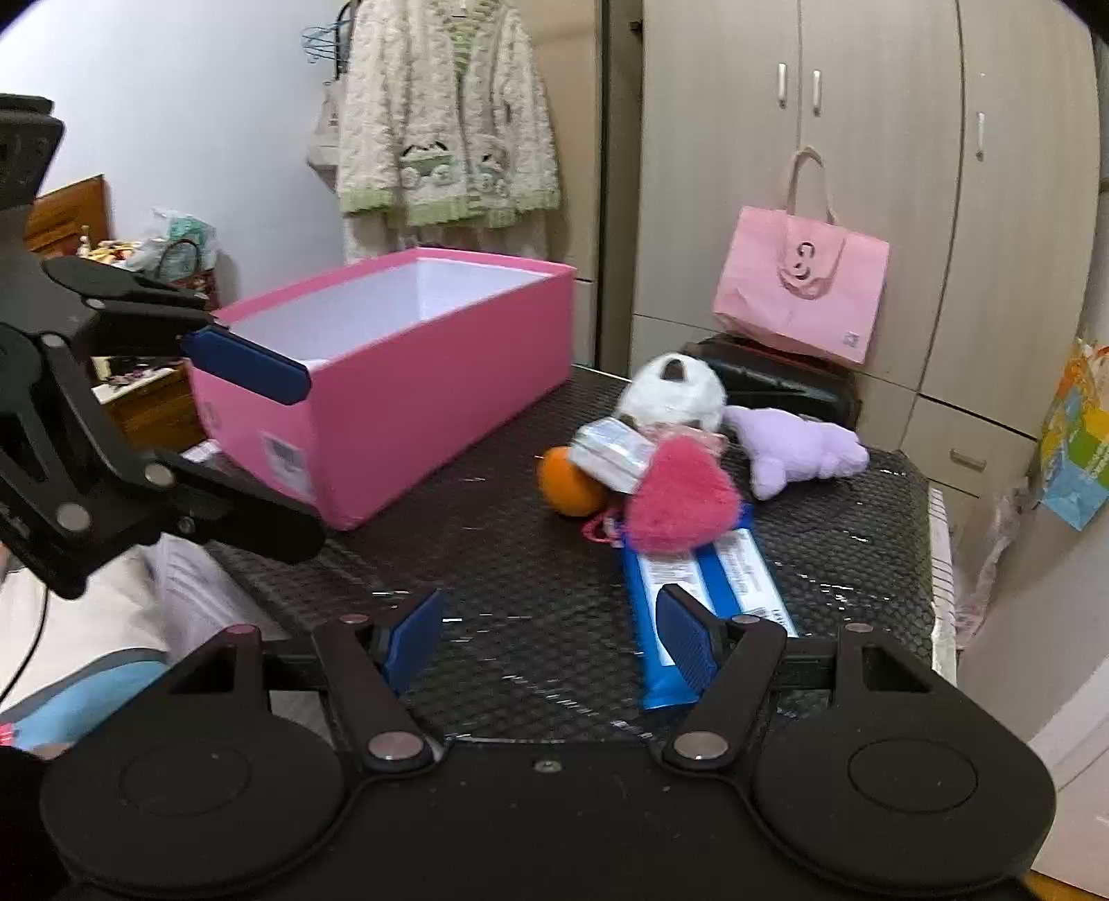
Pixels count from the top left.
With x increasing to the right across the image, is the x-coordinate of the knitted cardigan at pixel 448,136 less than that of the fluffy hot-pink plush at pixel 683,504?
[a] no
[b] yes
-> [b]
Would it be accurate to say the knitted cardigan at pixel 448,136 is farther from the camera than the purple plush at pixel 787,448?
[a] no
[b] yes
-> [b]
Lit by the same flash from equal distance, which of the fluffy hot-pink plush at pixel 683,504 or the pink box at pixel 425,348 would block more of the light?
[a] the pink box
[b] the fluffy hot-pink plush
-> [a]
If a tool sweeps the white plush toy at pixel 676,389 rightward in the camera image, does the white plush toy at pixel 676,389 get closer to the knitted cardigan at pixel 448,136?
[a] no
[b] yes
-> [a]
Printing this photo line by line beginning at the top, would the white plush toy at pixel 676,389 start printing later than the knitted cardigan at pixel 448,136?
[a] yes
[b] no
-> [a]
